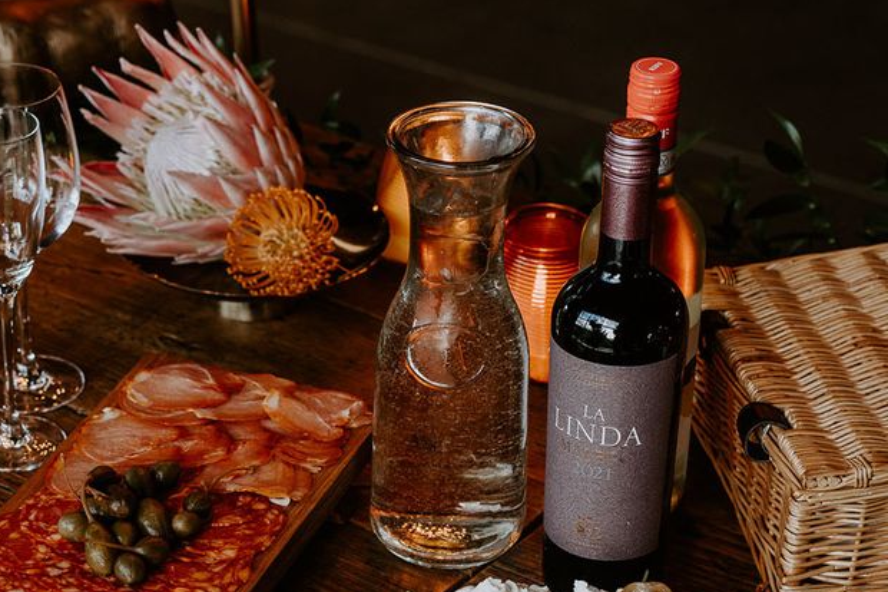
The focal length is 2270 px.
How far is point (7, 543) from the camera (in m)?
1.354
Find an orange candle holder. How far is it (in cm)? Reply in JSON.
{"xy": [540, 268], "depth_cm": 150.6}
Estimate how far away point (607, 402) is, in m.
1.232
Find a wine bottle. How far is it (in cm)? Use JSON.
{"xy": [613, 389], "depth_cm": 122.8}
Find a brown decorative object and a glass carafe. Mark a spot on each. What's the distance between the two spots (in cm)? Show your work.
Brown decorative object: at (19, 39), depth ≈ 184.8 cm
Glass carafe: at (454, 347), depth ≈ 132.6 cm
Difference in the image plane ≈ 42.0 cm
Depth difference = 184.8 − 132.6 = 52.2 cm
Straight-line distance = √(difference in the image plane² + depth difference²) = √(42.0² + 52.2²) = 67.0 cm
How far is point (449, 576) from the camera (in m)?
1.376
